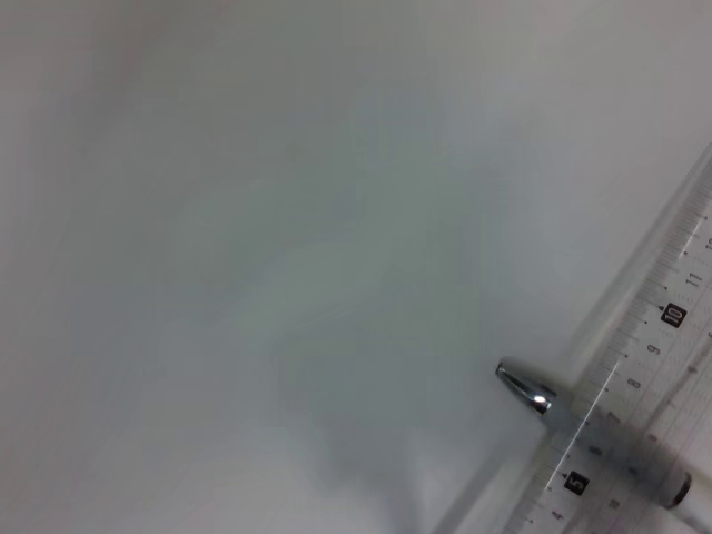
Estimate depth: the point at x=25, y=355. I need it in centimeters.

About 22.4 cm.

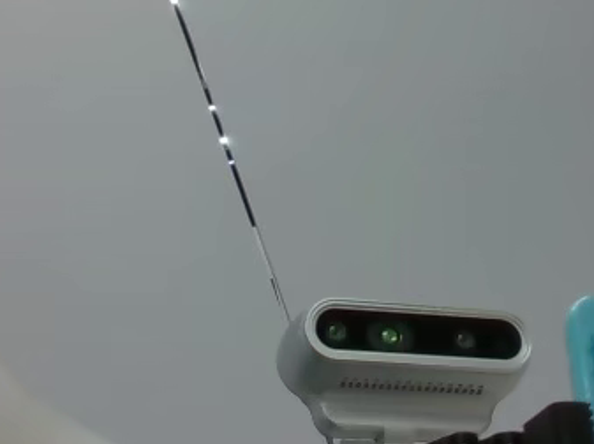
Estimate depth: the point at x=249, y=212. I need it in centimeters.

About 87.6 cm.

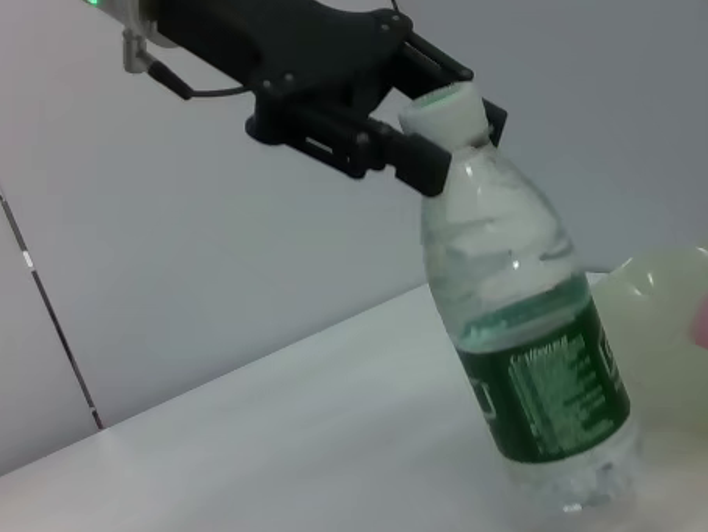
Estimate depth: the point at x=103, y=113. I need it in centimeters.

About 83.5 cm.

